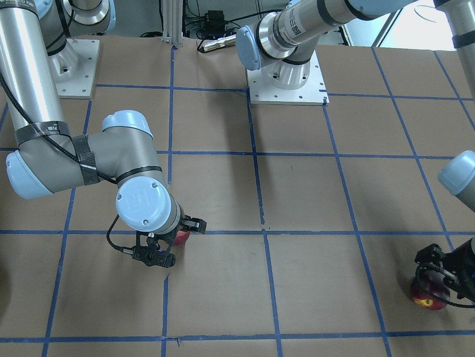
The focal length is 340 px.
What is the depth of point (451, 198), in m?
0.943
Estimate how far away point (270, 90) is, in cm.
108.9
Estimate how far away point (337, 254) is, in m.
0.842
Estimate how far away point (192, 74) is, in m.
1.131
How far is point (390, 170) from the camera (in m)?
0.982
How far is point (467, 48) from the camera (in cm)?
61.2
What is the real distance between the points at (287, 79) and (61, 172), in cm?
80.1
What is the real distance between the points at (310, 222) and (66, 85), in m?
0.819
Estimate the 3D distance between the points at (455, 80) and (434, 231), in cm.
60.4
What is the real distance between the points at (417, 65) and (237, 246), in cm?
94.7
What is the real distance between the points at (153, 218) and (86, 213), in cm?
43.6
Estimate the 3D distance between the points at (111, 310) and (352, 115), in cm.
88.9
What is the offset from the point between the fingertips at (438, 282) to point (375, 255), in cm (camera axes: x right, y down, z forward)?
-10.1, -4.3, 7.6
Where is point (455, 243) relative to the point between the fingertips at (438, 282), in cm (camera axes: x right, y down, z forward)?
11.2, -7.0, 9.9
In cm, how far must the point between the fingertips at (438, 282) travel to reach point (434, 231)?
16.5
